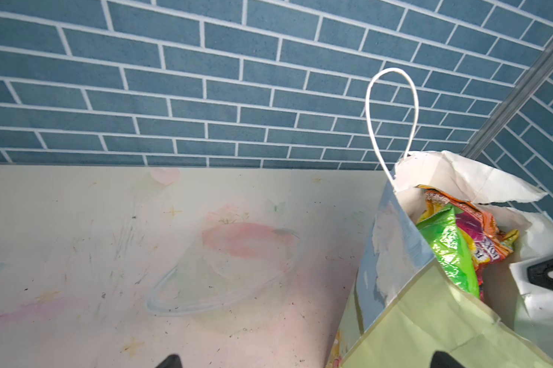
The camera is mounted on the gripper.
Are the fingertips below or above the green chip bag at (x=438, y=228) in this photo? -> Below
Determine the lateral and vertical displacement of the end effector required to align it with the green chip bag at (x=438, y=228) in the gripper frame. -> Right 0.130 metres, down 0.036 metres
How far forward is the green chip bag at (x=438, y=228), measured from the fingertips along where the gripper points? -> 0.152 metres
